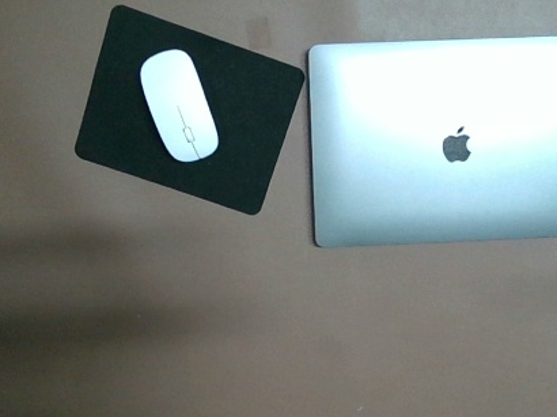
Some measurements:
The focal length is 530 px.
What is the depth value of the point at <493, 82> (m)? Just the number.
0.54

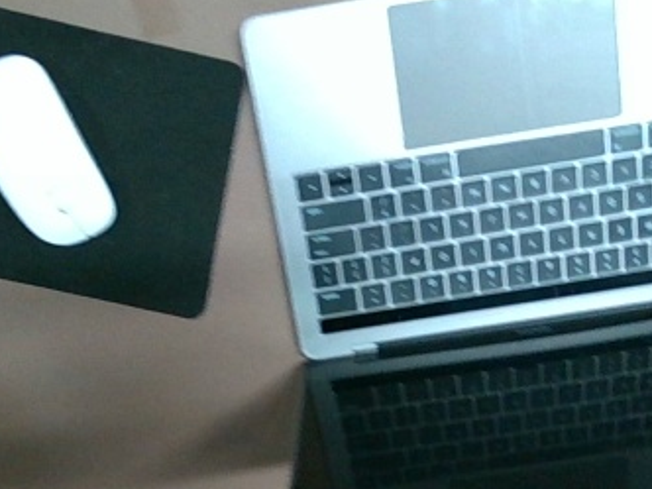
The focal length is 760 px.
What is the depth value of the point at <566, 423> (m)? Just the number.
0.37

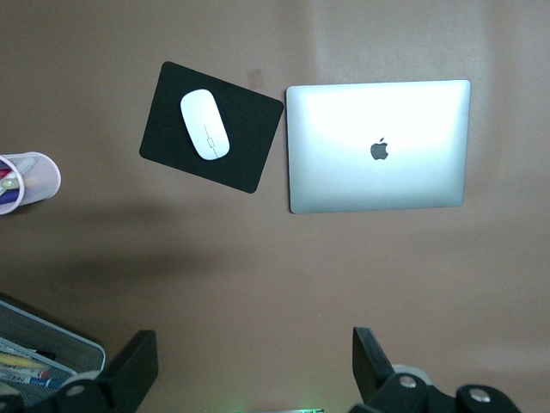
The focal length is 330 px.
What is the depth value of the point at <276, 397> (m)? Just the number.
0.66

